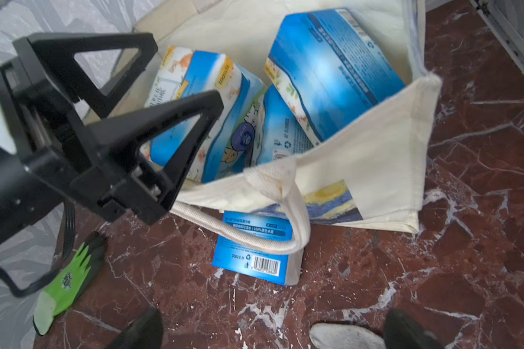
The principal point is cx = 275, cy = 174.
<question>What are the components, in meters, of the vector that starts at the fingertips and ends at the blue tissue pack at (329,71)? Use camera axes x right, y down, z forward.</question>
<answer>(0.052, -0.137, 0.128)</answer>
